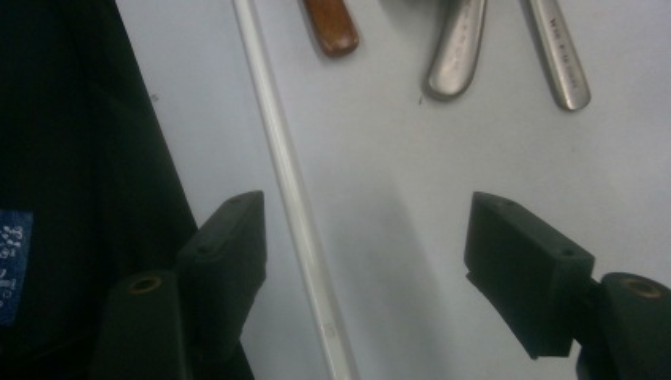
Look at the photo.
is pixel (198, 325) behind pixel (106, 64) depth-wise
nope
How far is pixel (130, 163) from where the picture was taken? In inches, please.
approximately 6.8in
Find the depth of pixel (592, 89). In inches, please.
approximately 5.6in
